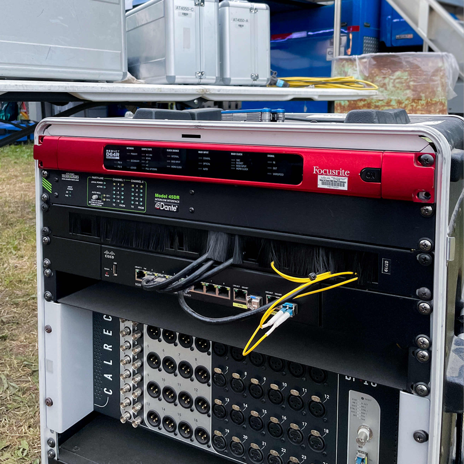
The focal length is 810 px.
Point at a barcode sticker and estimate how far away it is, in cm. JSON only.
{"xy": [333, 182], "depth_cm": 89.0}
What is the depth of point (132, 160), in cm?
102.2
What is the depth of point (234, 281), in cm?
99.6
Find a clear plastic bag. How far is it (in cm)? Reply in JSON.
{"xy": [403, 80], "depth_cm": 318.0}
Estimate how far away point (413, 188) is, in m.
0.85
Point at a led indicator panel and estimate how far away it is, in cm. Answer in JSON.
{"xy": [208, 163], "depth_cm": 96.7}
